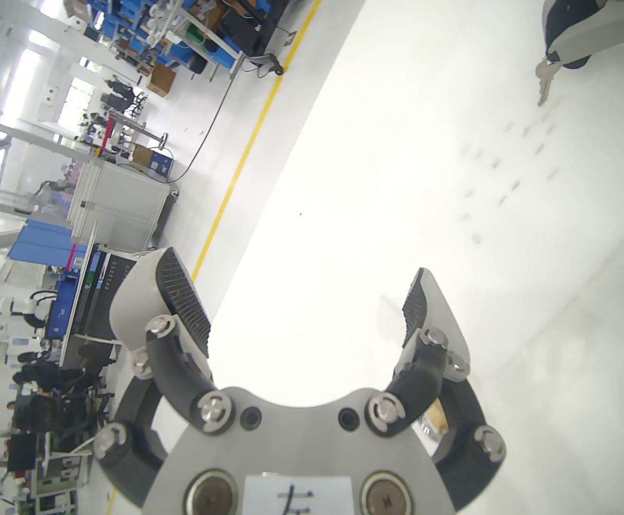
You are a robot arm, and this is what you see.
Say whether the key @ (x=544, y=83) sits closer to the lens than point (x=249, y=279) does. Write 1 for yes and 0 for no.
1

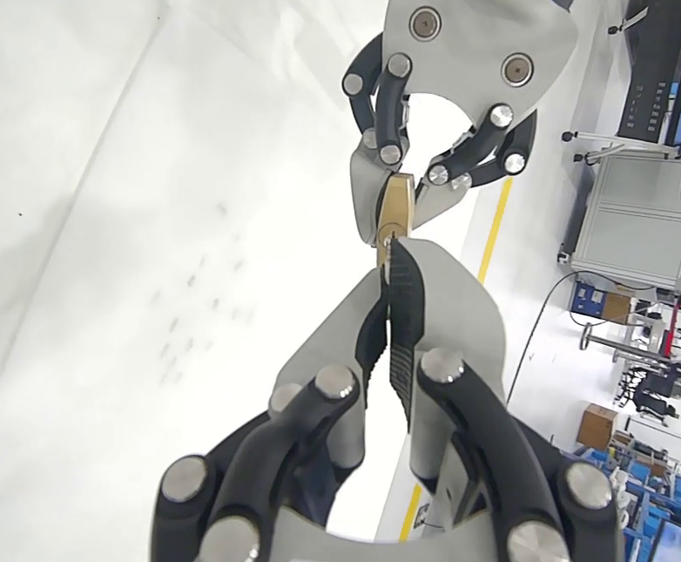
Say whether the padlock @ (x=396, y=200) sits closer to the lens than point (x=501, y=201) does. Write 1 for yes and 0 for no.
1

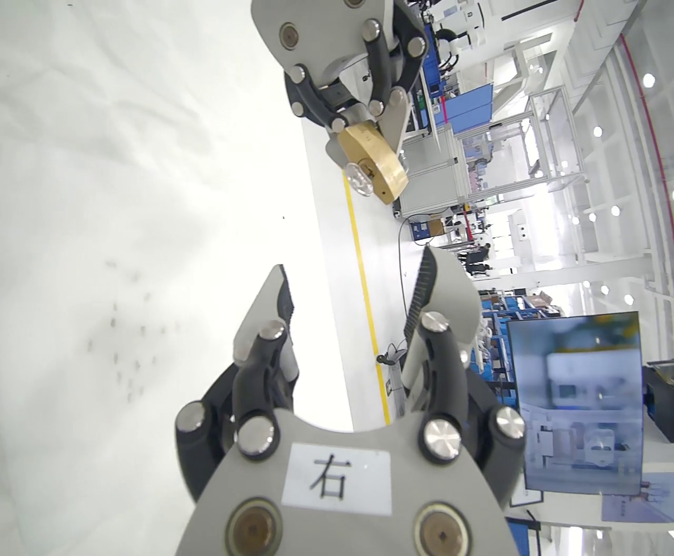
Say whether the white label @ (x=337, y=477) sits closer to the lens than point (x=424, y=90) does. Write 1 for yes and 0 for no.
1

